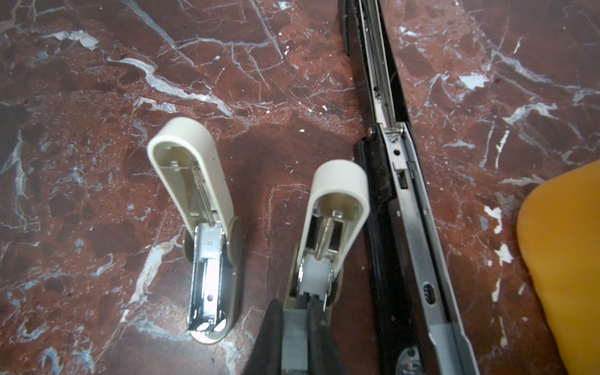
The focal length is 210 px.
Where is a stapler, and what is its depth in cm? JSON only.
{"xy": [182, 150], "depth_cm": 8.4}
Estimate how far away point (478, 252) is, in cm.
13.3
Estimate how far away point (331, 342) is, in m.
0.07
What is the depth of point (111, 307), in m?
0.13
